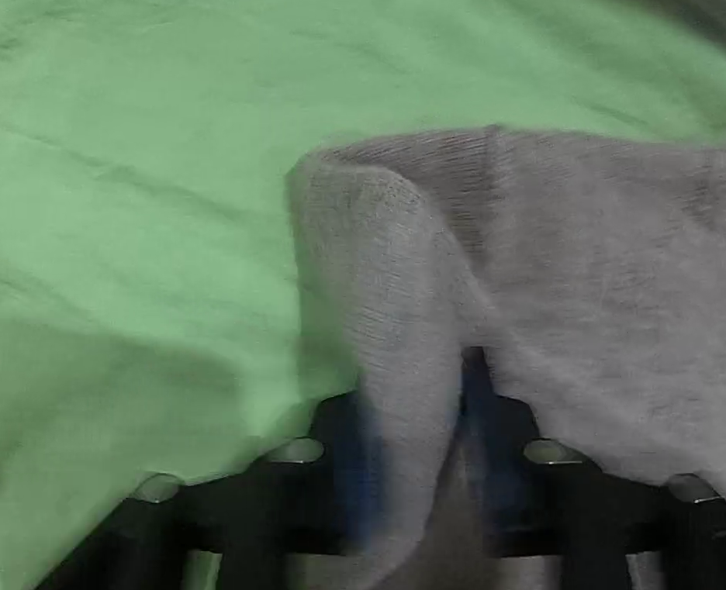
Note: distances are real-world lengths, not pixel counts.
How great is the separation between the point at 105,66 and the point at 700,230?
203 millimetres

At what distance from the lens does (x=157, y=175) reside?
0.115m

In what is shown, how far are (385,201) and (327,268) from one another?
22mm

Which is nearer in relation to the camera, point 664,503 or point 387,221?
point 664,503

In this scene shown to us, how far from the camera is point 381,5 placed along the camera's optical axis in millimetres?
123

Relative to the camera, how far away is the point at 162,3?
115mm

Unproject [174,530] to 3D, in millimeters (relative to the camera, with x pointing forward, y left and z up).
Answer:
(71, 33, -41)

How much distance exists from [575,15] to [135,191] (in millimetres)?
148

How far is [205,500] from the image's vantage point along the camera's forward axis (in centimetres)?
7.5

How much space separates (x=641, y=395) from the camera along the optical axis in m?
0.129

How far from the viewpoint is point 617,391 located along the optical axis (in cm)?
12.8

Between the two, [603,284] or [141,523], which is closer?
[141,523]

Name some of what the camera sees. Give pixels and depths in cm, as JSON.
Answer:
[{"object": "beige sweater", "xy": [627, 275], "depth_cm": 13.0}]

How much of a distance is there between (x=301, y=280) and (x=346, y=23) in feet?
0.245

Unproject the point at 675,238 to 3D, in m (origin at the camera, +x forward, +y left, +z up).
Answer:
(0.135, -0.104, 0.016)

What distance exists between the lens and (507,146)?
0.124 meters

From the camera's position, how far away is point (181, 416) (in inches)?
4.36
